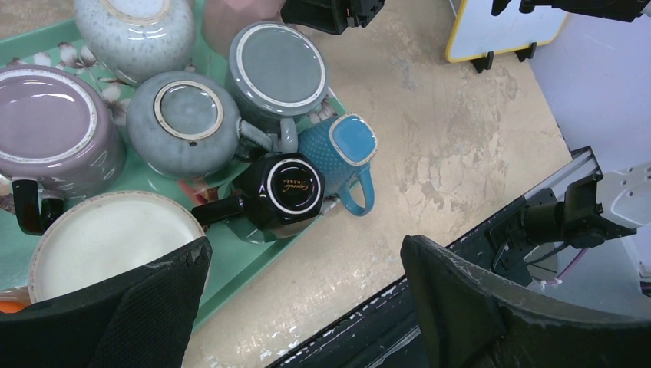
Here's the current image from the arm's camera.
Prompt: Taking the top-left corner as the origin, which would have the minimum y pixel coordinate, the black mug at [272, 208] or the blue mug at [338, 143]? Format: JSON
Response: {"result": "the blue mug"}

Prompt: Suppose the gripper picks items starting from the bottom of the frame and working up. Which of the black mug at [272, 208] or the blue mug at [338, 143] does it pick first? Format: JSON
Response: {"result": "the black mug"}

